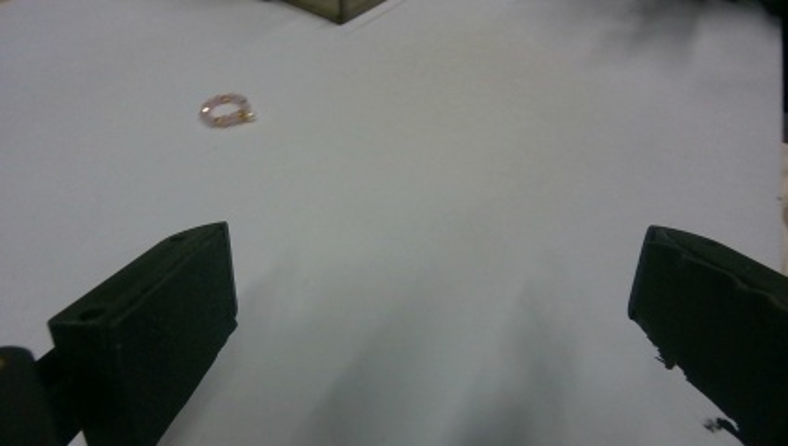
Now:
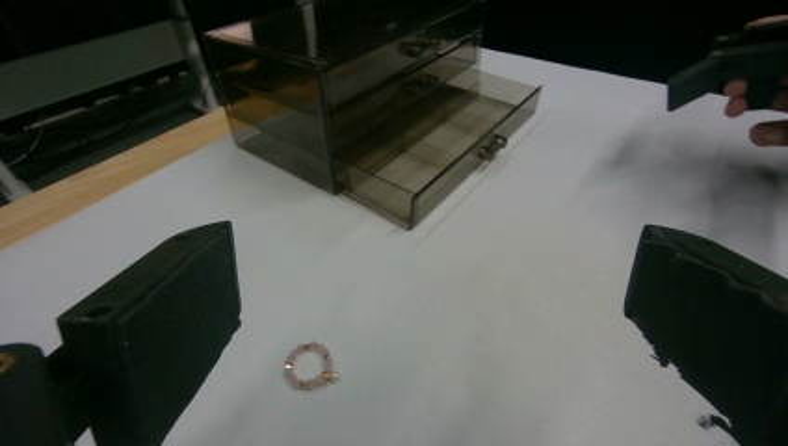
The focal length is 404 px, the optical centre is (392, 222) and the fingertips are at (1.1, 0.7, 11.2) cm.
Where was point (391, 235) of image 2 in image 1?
[319, 29]
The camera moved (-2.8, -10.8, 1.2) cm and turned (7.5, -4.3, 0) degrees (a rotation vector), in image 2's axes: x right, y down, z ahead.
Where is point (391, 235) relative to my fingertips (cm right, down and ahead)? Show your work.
Match in image 1: (319, 29)
Lens distortion: small
Without the rotation = (319, 29) rotated by (-7.5, 4.3, 0) degrees = (353, 92)
Disparity in y = 92 − 235 = -143 px
Pixels from centre = 92 − 222 = -130 px
Depth = (focal length × move down − pixels from centre × move ahead) / disparity = (404 × (-10.8) − (-130) × 1.2) / (-143) = (-4363.2 − (-156)) / (-143) = -4207.2 / (-143) = 29.4 cm
Right of the camera = (x − centre x) × depth / focal length = (391 − 392) × 29.4 / 404 = -0.1 cm
Down from the camera = (y − centre y) × depth / focal length = (235 − 222) × 29.4 / 404 = 0.9 cm
From the fingertips = (right, down, depth) − fingertips = (-0.1, 0.9, 29.4) − (1.1, 0.7, 11.2) = (-1.2, 0.2, 18.2) cm
Is that point where the fingertips would close? no
